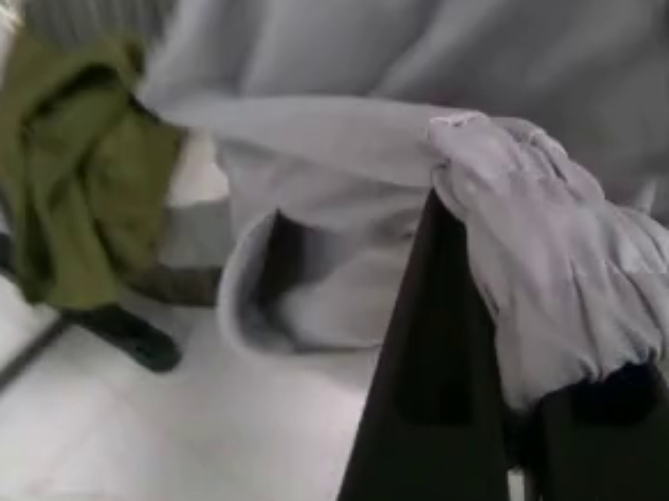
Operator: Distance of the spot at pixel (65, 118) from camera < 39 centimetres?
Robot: No
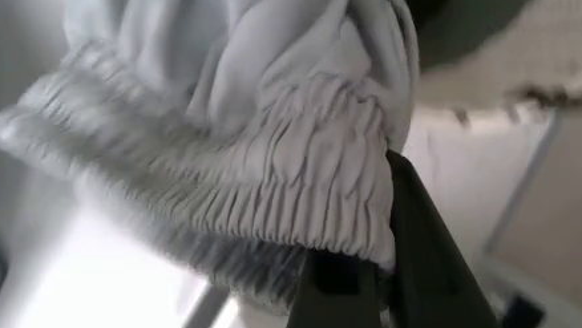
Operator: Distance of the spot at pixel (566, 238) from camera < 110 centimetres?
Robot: Yes
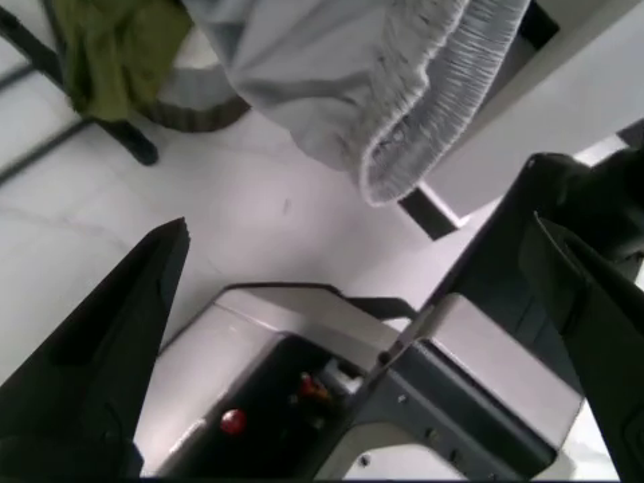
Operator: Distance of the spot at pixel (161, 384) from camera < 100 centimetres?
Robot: Yes
